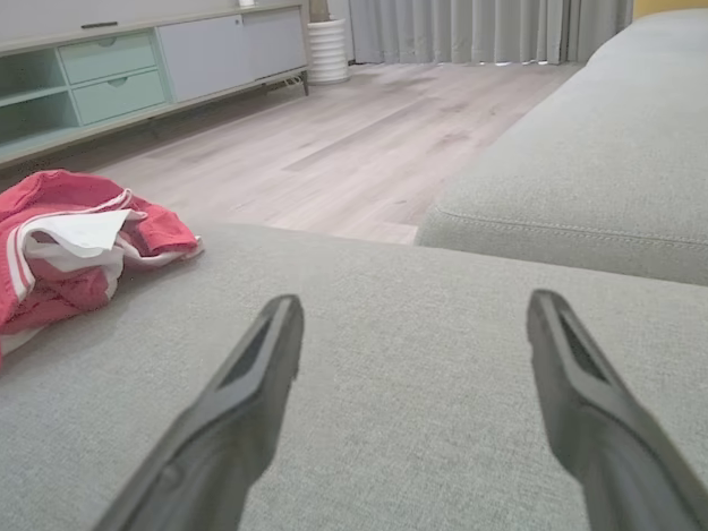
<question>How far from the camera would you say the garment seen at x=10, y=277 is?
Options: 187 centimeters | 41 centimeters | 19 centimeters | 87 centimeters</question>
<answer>41 centimeters</answer>
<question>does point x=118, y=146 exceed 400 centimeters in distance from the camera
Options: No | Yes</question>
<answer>No</answer>
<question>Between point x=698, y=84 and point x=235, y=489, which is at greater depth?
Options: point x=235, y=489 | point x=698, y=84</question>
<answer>point x=698, y=84</answer>
